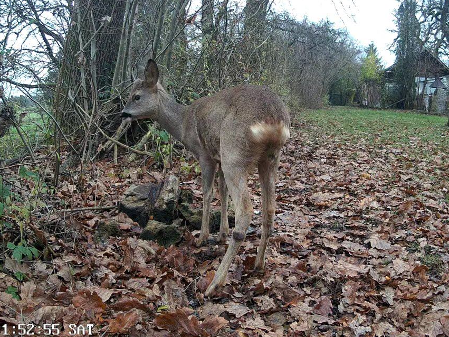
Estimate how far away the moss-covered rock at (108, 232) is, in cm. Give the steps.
Endpoints: (95, 233), (121, 233)
Real size ≈ 27.2 cm
Size in the image = 121 − 95 = 26 px
Focal length ≈ 410 px
Distance from the camera = focal length × real size ÷ size in the image = 410 × 27.2 ÷ 26 = 428.9 cm
